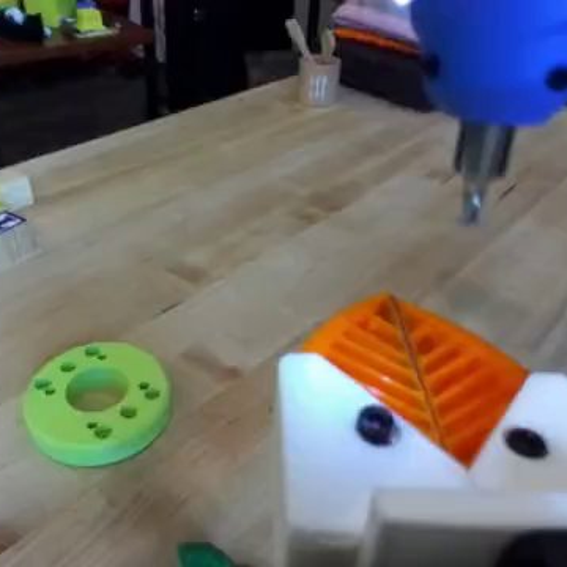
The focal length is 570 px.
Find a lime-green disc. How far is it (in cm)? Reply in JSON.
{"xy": [98, 391], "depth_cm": 37.9}
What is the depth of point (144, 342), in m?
0.43
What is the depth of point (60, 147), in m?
2.74
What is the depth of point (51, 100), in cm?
324.1
